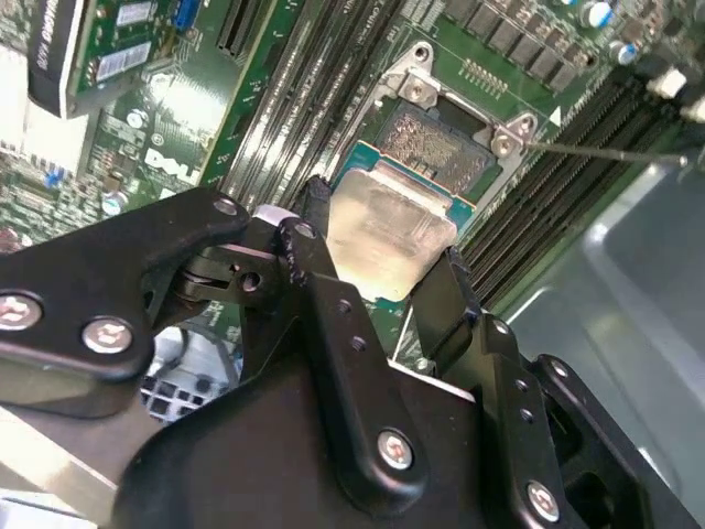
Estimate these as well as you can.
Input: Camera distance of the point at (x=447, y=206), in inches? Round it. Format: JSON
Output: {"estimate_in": 6}
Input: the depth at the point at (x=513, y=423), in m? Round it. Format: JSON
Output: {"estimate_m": 0.08}
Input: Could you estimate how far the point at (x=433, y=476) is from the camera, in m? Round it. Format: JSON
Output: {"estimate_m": 0.07}
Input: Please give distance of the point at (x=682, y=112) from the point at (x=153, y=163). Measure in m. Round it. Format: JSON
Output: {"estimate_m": 0.23}
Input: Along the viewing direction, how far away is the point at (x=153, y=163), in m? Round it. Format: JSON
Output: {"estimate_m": 0.20}
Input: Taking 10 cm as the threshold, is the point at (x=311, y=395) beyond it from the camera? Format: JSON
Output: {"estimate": false}
